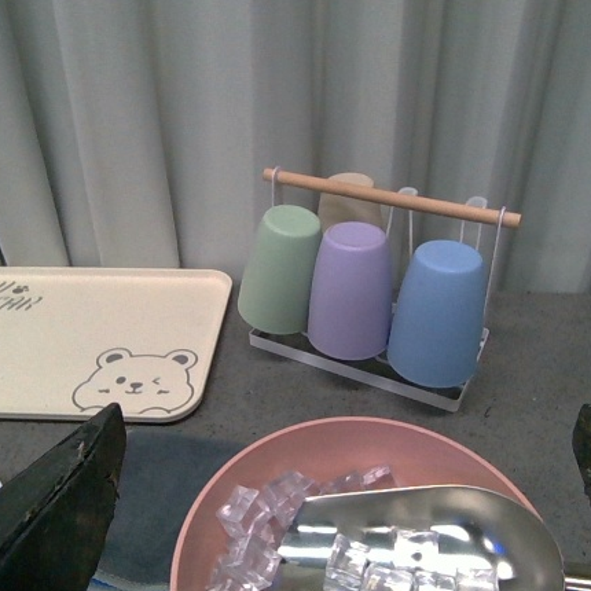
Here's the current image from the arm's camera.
Prompt: I'd like to know the vertical offset, gripper frame, from my fingers' line to the pink bowl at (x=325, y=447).
Response: Down: 19.9 centimeters.

Prompt: Would the pink bowl remain out ahead of the end effector after it moves 47 centimeters forward?
Response: No.

